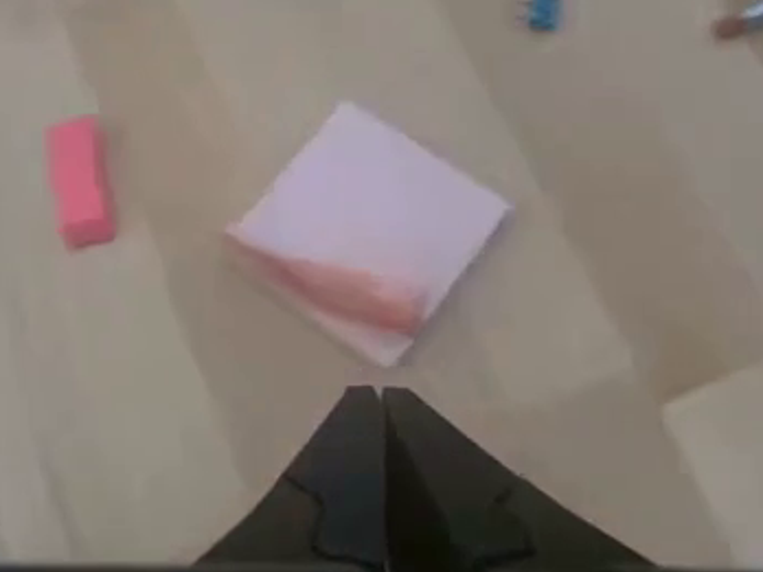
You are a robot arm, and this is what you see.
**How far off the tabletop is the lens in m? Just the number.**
0.258

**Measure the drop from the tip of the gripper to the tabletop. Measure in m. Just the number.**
0.147

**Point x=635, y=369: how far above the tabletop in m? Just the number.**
0.000

